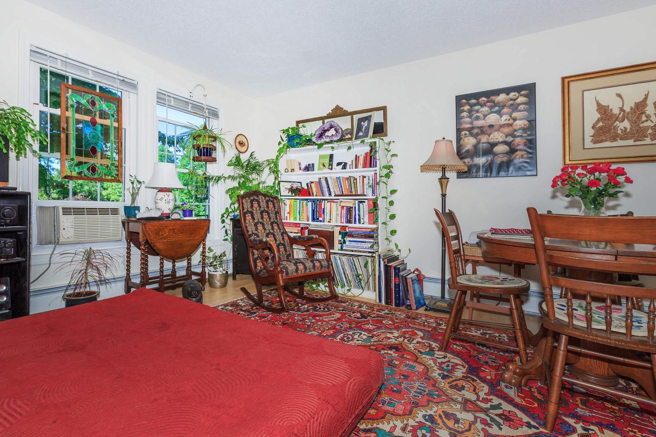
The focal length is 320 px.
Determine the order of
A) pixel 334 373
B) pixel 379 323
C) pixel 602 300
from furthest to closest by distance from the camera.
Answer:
pixel 379 323 → pixel 602 300 → pixel 334 373

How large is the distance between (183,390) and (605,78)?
11.7ft

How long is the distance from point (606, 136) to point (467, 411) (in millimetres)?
2555

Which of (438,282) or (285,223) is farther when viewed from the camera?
(285,223)

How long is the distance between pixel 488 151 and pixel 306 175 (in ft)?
6.55

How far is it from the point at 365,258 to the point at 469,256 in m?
1.19

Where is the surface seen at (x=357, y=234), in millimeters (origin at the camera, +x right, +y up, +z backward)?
(311, -171, -3400)

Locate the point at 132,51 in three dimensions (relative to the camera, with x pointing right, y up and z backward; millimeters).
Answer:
(-1994, 1705, -3254)

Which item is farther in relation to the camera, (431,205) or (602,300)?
(431,205)

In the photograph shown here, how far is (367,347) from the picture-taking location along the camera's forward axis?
6.79 ft

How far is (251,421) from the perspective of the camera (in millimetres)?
644

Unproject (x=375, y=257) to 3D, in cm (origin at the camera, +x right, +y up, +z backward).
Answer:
(48, -39, -324)

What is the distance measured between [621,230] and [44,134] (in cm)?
374

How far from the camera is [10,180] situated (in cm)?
249

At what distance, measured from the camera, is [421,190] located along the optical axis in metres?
3.41

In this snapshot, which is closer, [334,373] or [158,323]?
[334,373]

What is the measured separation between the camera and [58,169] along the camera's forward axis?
111 inches

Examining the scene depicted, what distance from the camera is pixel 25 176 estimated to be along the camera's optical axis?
2582 millimetres

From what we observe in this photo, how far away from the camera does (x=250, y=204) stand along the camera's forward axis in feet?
10.5

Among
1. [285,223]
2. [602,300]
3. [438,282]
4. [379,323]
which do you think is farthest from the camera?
[285,223]

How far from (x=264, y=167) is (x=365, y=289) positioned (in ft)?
7.30

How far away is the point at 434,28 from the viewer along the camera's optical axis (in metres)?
2.82

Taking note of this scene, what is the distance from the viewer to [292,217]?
3910mm
